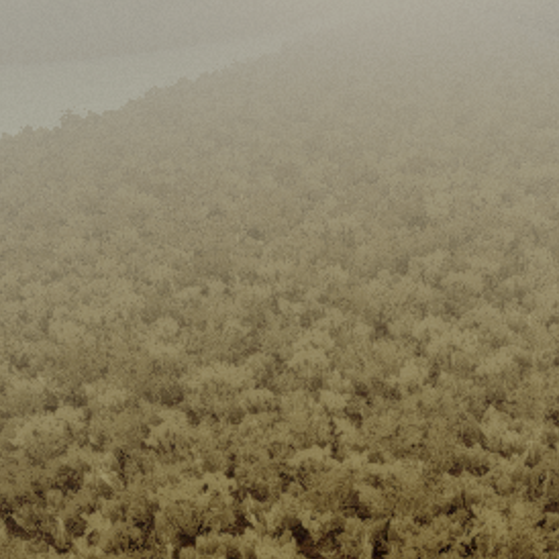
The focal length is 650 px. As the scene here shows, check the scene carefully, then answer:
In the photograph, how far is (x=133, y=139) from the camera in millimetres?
23332

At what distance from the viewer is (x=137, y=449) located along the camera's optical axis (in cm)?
812

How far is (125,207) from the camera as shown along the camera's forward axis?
16.2m

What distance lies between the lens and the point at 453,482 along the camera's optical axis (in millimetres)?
6455

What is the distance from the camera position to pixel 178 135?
23.0 meters

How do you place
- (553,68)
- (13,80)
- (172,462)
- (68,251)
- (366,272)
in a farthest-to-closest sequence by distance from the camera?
(13,80), (553,68), (68,251), (366,272), (172,462)

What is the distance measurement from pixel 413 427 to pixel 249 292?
4456mm

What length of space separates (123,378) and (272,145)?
12.8 meters

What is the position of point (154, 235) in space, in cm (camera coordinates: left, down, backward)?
(258, -78, -1506)

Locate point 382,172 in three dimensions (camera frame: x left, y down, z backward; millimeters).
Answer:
(-2698, -2587, -17375)

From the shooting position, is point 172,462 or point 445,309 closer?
point 172,462

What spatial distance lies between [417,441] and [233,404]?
2644mm

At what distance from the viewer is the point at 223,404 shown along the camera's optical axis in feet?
28.0

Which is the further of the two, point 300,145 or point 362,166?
point 300,145

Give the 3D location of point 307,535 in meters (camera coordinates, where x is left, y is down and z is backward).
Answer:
(-0.27, 2.66, -6.45)

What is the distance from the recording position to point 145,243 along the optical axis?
14796 millimetres

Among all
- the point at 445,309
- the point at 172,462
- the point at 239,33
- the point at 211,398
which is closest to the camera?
the point at 172,462

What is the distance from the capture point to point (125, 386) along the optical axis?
9253 millimetres

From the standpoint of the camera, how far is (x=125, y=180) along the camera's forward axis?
18747 mm
